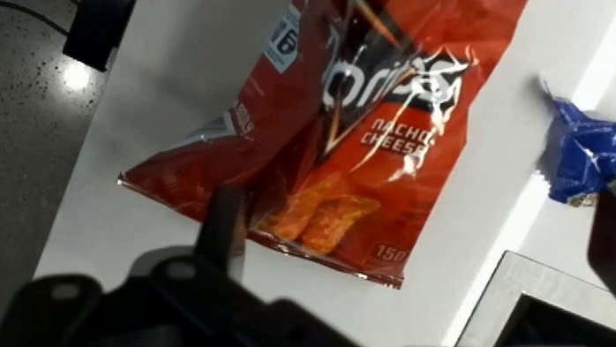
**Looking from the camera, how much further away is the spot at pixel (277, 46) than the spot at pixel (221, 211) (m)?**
0.122m

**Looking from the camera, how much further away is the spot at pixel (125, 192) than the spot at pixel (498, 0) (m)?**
0.082m

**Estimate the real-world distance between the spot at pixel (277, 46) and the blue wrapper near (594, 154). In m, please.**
0.153m

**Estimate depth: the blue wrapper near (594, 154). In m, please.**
0.297m

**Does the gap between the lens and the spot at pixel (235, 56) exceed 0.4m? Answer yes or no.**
no

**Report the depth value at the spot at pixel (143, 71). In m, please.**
0.284m

